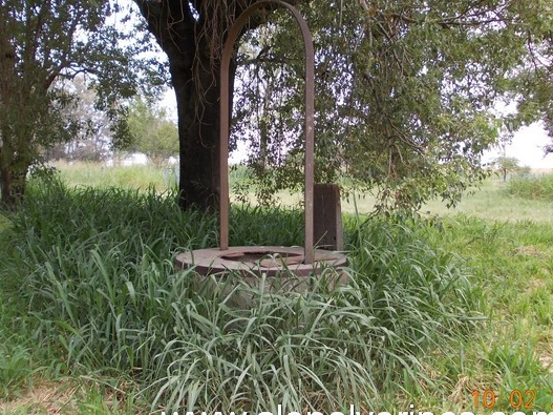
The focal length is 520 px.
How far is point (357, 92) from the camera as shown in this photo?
13.0 ft

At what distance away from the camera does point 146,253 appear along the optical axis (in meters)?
3.50

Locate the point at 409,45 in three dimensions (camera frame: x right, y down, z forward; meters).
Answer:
(0.94, -1.15, 3.64)

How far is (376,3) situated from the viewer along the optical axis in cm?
363

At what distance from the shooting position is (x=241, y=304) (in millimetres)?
2874

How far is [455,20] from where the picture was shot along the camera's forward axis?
3.88 metres

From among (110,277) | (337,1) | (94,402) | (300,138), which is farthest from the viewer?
(300,138)

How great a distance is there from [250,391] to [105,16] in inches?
213

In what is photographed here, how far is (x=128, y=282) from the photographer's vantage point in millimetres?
2945

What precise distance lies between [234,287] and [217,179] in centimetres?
278

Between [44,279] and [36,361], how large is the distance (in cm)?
83

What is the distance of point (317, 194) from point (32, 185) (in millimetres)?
4783

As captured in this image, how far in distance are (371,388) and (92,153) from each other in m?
29.0

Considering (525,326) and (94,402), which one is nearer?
(94,402)

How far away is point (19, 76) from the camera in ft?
19.6

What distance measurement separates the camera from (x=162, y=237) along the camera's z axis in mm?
4071

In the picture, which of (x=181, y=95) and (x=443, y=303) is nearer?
(x=443, y=303)

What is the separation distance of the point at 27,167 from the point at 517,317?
572 cm

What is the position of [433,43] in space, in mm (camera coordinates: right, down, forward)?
(1129, -1175, 3685)

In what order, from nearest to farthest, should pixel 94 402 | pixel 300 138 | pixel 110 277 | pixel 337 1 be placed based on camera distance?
1. pixel 94 402
2. pixel 110 277
3. pixel 337 1
4. pixel 300 138

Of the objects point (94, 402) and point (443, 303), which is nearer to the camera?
point (94, 402)

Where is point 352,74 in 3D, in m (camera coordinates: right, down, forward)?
(0.59, -1.04, 4.00)

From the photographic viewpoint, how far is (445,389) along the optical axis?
2807mm
